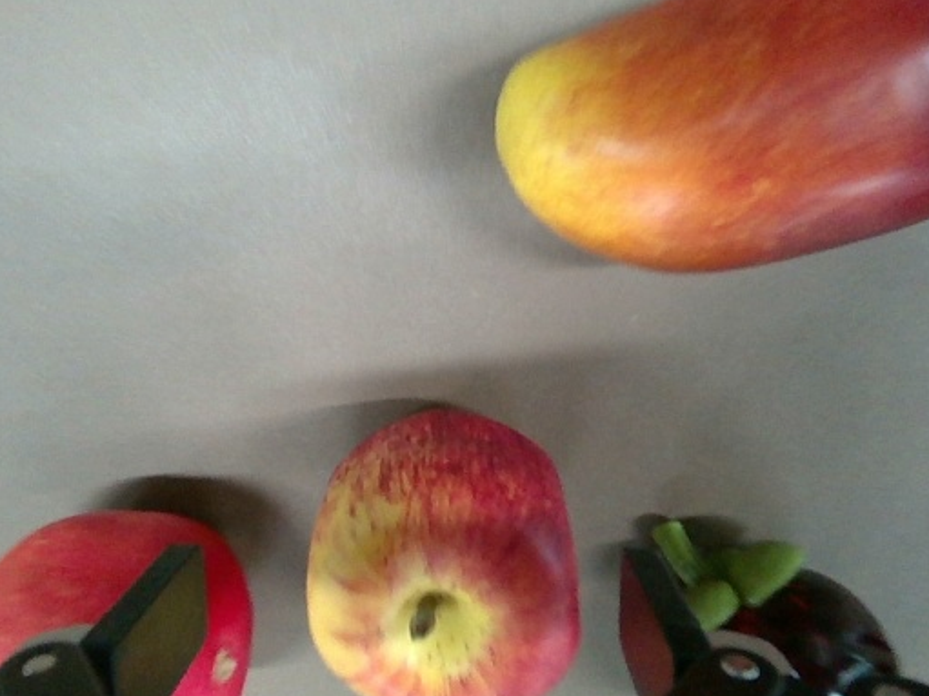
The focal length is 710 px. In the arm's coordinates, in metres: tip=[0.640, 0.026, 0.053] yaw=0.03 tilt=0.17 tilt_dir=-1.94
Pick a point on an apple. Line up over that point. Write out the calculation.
Apple: at (442, 566)
Where the gripper would land: (412, 586)
Gap right in the picture ≈ 0.008 m
Gap up in the picture ≈ 0.009 m
Picture right, in the arm's axes = (cos(yaw), sin(yaw)) = (cos(0.03), sin(0.03)) = (1.000, 0.030)
Picture up, in the arm's axes = (-sin(yaw), cos(yaw)) = (-0.030, 1.000)
Move = gap right × picture right + gap up × picture up = 0.008 × (1.000, 0.030) + 0.009 × (-0.030, 1.000) = (0.008, 0.009) m
New position = tip + move = (0.640, 0.026) + (0.008, 0.009) = (0.648, 0.035) m
Distance to move = √(0.008² + 0.009²) = 0.012 m
Lined up before the move (within 0.02 m)? 0.012 < 0.02, so yes
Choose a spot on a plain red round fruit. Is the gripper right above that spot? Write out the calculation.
Plain red round fruit: at (68, 596)
Where the gripper would land: (412, 586)
Gap right in the picture ≈ -0.089 m
Gap up in the picture ≈ -0.009 m
Picture right, in the arm's axes = (cos(yaw), sin(yaw)) = (cos(0.03), sin(0.03)) = (1.000, 0.030)
Picture up, in the arm's axes = (-sin(yaw), cos(yaw)) = (-0.030, 1.000)
Move = gap right × picture right + gap up × picture up = -0.089 × (1.000, 0.030) + (-0.009) × (-0.030, 1.000) = (-0.089, -0.012) m
New position = tip + move = (0.640, 0.026) + (-0.089, -0.012) = (0.551, 0.014) m
Distance to move = √((-0.089)² + (-0.012)²) = 0.090 m
Lined up (within 0.02 m)? 0.090 ≥ 0.02, so no
